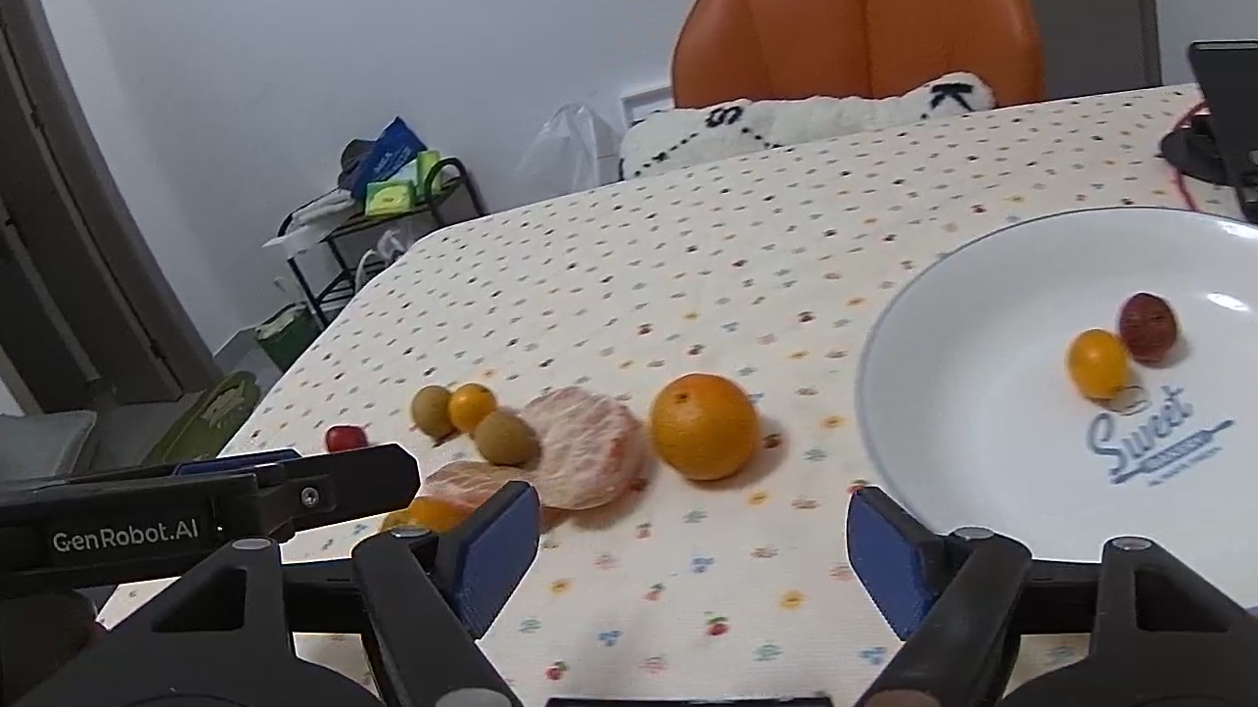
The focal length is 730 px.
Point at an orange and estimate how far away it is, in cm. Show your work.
Position in the image: (704, 426)
Edge pixels: (679, 377), (729, 478)
Size in the image = √((729 - 679)² + (478 - 377)²) = 113 px
Actual size ≈ 4.2 cm
Distance = focal length · actual size / size in the image = 730 · 4.2 / 113 = 27.1 cm
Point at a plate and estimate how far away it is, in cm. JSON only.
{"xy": [983, 460], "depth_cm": 23.7}
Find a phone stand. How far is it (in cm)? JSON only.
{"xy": [1252, 127], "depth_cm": 30.5}
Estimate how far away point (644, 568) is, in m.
0.25
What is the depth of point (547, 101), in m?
1.84
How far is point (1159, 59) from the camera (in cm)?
144.5
